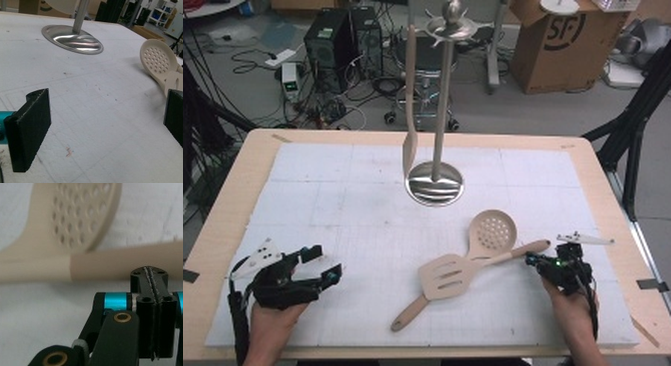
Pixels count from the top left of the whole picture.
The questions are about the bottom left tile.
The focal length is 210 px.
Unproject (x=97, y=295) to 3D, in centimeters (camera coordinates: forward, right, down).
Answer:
(8.9, 0.3, 0.9)

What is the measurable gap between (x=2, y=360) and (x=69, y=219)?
0.340 ft

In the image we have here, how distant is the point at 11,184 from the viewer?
0.810 feet

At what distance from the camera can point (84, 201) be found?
13.5cm

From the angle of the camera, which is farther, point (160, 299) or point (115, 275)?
point (115, 275)

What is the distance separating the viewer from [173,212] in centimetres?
13.9

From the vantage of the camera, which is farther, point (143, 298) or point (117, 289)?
point (117, 289)

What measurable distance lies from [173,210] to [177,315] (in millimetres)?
95

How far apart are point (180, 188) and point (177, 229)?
0.04 m

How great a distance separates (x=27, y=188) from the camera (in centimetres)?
23.0

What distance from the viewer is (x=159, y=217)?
0.14 m

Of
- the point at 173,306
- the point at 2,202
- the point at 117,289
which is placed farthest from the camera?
the point at 2,202

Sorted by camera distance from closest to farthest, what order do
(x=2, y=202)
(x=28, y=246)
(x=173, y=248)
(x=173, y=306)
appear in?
1. (x=173, y=306)
2. (x=173, y=248)
3. (x=28, y=246)
4. (x=2, y=202)

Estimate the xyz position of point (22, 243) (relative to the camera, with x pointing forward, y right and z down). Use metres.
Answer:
(0.173, -0.053, -0.024)

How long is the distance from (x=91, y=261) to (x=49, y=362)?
0.07 metres

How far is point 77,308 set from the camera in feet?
0.45

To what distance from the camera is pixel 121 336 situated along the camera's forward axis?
6.0cm

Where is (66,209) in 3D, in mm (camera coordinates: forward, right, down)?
(151, -17, -47)

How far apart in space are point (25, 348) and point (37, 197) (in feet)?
0.38

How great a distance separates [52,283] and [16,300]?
1.20 inches

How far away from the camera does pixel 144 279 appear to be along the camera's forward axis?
0.287 ft

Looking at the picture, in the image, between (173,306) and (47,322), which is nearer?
(173,306)

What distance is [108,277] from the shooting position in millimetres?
114
